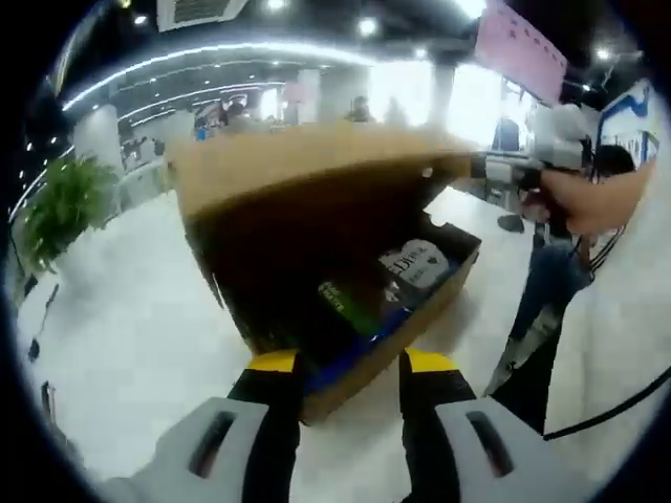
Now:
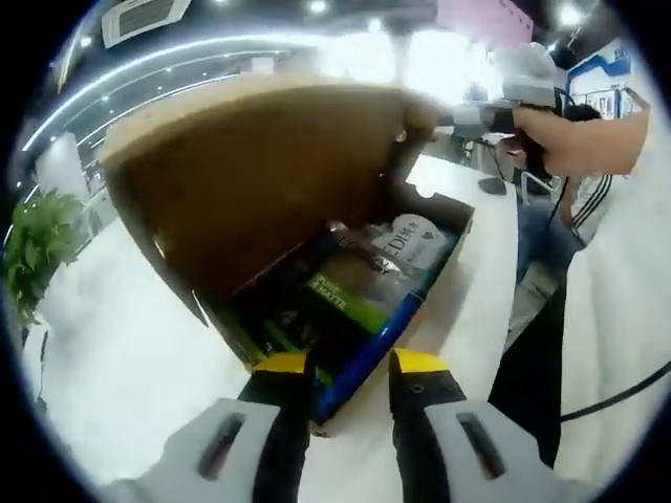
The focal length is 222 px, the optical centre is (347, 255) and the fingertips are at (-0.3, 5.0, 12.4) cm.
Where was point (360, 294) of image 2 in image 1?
[360, 303]
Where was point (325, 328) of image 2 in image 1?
[323, 325]
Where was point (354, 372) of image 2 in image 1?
[341, 364]
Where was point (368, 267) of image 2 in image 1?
[372, 282]
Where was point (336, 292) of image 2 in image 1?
[337, 296]
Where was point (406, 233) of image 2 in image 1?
[412, 255]
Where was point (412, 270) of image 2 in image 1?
[410, 288]
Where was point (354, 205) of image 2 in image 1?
[374, 229]
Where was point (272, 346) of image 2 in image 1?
[273, 336]
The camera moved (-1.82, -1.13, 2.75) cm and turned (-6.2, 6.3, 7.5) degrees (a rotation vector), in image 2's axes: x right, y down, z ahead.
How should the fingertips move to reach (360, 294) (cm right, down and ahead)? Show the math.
Same point in image 1: (360, 303)
Lens distortion: small
Corrected for the turn = (360, 303) rotated by (6.2, -6.3, -7.5) degrees = (340, 278)
Shift in x = 340 - 360 = -20 px
Pixels from centre = 340 - 347 = -7 px
Depth = (focal length · move right - pixels from centre · move ahead) / shift = (222 · (-1.82) - (-7) · 2.75) / (-20) = (-404.04 - (-19.25)) / (-20) = -384.79 / (-20) = 19.2 cm
Right of the camera = (x - centre x) · depth / focal length = (360 - 347) · 19.2 / 222 = 1.1 cm
Down from the camera = (y - centre y) · depth / focal length = (294 - 255) · 19.2 / 222 = 3.4 cm
From the fingertips = (right, down, depth) - fingertips = (1.1, 3.4, 19.2) - (-0.3, 5.0, 12.4) = (1.4, -1.6, 6.8) cm
Between the fingers? no
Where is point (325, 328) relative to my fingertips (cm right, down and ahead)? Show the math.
Same point in image 1: (323, 325)
Lens distortion: small
Corrected for the turn = (323, 325) rotated by (6.2, -6.3, -7.5) degrees = (307, 304)
Shift in y = 304 - 328 = -24 px
Pixels from centre = 304 - 255 = 49 px
Depth = (focal length · move down - pixels from centre · move ahead) / shift = (222 · (-1.13) - 49 · 2.75) / (-24) = (-250.86 - 134.75) / (-24) = -385.61 / (-24) = 16.1 cm
Right of the camera ≈ -1.7 cm
Down from the camera ≈ 5.6 cm
From the fingertips = (right, down, depth) - fingertips = (-1.7, 5.6, 16.1) - (-0.3, 5.0, 12.4) = (-1.4, 0.6, 3.7) cm
Between the fingers? no
